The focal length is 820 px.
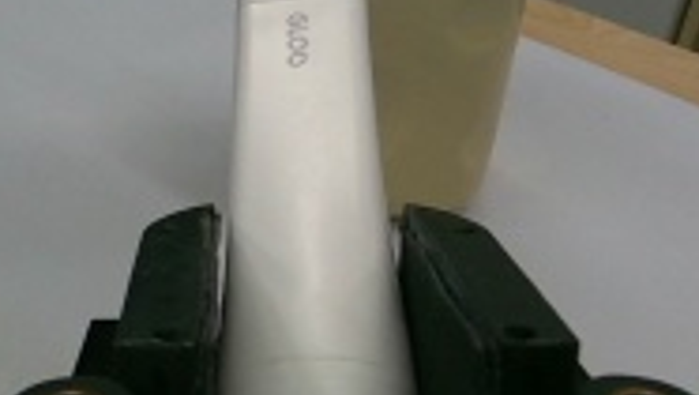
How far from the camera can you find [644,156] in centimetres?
35.2

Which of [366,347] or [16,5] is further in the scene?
[16,5]

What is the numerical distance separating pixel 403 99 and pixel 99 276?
116mm

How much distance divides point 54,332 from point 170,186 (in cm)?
8.5

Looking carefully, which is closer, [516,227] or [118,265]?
[118,265]

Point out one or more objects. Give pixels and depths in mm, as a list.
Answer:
- cup (422, 13): 246 mm
- tube (317, 280): 81 mm

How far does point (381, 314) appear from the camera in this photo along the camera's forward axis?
0.268 ft

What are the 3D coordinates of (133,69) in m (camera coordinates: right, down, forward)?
(-0.104, -0.061, 0.381)

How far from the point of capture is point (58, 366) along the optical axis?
234 millimetres

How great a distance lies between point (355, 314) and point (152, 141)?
0.269 metres

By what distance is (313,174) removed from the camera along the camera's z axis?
9.0cm

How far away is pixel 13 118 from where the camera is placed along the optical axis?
1.115ft

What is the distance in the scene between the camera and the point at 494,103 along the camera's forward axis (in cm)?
27.7

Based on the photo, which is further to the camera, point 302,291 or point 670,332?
point 670,332

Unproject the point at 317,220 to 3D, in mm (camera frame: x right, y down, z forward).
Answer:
(-4, 2, 86)

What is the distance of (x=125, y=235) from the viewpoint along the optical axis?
286mm

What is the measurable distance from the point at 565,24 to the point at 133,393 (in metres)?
0.469

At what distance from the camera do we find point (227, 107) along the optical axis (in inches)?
14.17
